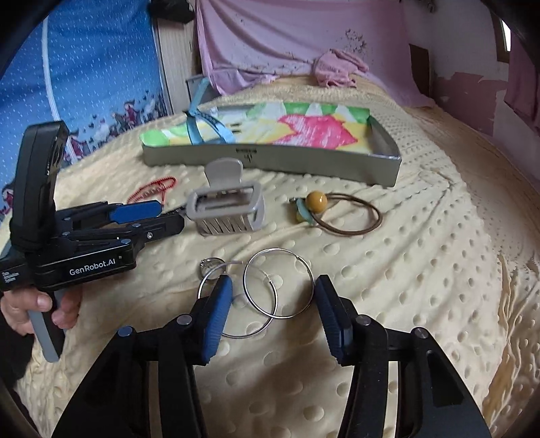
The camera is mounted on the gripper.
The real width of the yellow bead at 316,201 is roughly 1.7 cm.
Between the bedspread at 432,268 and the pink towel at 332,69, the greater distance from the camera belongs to the pink towel.
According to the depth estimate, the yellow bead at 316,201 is 15.8 cm from the camera.
